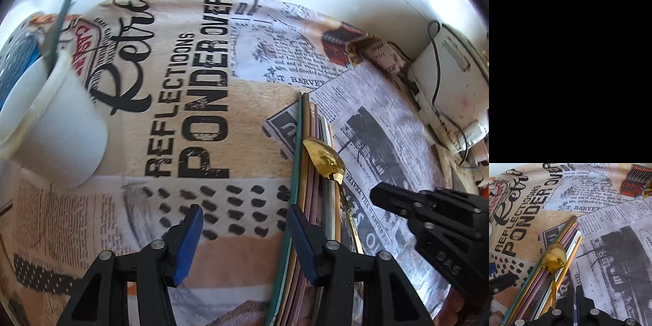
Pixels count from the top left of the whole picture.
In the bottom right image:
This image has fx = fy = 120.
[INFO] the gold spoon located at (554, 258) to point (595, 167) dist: 0.242 meters
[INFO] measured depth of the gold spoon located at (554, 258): 0.147 meters
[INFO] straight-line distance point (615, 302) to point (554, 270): 0.089 meters
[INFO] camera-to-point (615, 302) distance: 0.122 meters
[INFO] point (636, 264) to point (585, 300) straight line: 0.096 meters
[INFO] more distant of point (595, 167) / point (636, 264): point (595, 167)
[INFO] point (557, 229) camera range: 0.197 meters
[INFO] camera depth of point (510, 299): 0.152 meters
